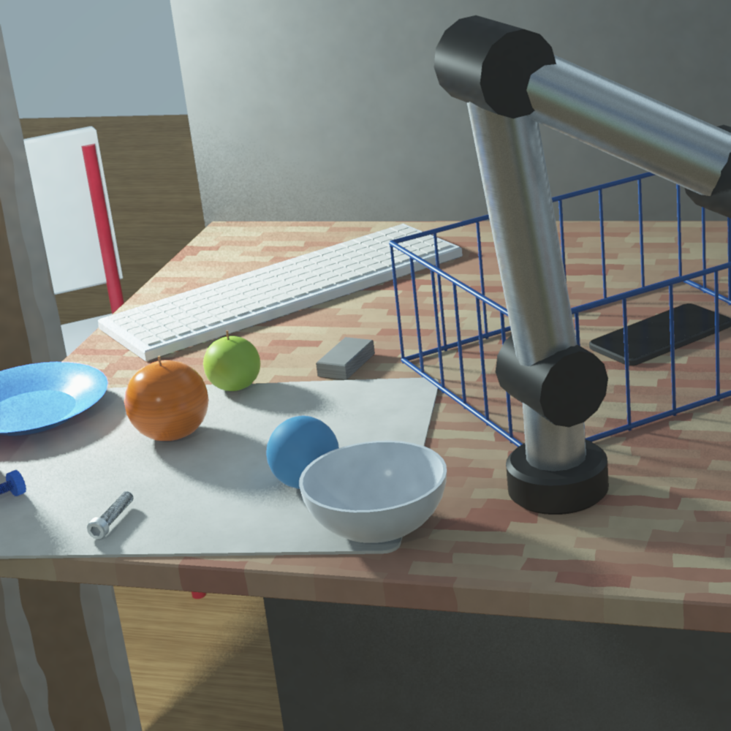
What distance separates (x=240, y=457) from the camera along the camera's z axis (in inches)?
59.89

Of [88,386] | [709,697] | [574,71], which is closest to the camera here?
[574,71]

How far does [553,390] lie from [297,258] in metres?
0.713

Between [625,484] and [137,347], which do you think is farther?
[137,347]

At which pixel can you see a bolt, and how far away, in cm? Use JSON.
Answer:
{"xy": [109, 516], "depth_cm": 141.4}

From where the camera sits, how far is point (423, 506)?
131.4 cm

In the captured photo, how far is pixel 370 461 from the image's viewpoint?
141.3 centimetres

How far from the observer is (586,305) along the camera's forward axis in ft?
4.662

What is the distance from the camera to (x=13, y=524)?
1446 mm

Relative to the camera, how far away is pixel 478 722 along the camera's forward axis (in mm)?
2426

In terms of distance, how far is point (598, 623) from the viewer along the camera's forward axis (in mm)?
2286

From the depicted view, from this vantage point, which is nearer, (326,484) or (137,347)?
(326,484)

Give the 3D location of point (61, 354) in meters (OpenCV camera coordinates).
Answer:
(-0.454, -0.016, 2.365)

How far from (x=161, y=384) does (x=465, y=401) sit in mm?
299

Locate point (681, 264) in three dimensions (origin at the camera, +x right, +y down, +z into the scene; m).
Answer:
(0.361, -0.115, 1.805)

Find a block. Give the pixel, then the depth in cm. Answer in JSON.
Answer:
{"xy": [345, 358], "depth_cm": 167.1}

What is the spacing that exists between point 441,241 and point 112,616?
3.110ft

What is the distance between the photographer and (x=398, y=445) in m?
1.405

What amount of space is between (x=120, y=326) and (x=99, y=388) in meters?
0.182
